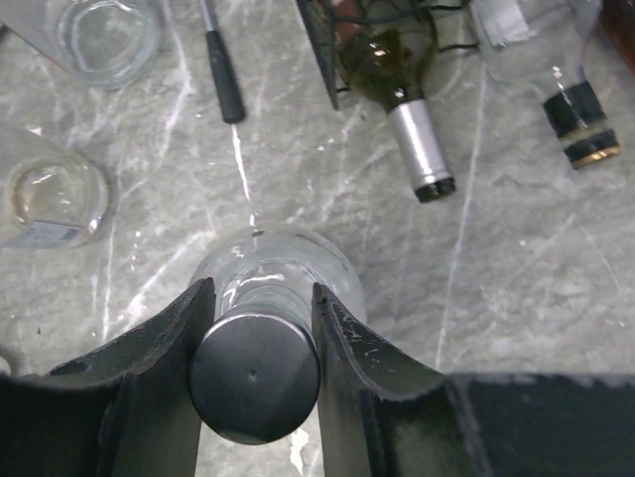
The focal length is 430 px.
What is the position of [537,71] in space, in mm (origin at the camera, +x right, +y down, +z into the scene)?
(149, -114, 302)

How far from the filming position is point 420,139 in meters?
0.301

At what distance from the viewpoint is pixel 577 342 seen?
34.9 cm

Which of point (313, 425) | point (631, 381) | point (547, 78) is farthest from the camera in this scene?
point (313, 425)

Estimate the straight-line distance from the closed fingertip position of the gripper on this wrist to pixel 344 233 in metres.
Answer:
0.215

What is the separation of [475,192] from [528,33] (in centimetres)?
11.8

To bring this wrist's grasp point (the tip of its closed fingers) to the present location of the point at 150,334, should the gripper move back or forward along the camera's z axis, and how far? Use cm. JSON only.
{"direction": "back", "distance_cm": 5.6}

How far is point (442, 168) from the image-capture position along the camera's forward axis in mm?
298

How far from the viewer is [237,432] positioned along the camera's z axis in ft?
0.335

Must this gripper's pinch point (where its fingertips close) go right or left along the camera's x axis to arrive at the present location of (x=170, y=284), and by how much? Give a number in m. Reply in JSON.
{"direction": "left", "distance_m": 0.108}

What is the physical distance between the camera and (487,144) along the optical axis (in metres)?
0.361

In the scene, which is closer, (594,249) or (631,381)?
(631,381)

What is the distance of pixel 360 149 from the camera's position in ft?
1.191

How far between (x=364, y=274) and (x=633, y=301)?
0.683 feet

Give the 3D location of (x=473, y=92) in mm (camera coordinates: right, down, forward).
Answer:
(128, -120, 364)

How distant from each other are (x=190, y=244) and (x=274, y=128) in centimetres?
12.2

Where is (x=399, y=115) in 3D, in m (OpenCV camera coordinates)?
(0.057, -0.086, 0.305)

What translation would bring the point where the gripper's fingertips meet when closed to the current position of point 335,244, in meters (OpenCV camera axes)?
(0.033, -0.013, 0.210)

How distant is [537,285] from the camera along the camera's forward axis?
1.158ft

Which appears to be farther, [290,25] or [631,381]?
[290,25]

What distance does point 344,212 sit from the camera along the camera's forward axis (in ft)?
1.180

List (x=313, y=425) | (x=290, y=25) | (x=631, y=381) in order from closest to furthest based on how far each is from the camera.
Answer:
1. (x=631, y=381)
2. (x=313, y=425)
3. (x=290, y=25)

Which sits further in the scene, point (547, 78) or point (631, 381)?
point (547, 78)

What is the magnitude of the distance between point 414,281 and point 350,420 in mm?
295

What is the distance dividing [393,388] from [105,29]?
422mm

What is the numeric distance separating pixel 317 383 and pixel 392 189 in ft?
0.902

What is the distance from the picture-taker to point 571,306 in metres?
0.351
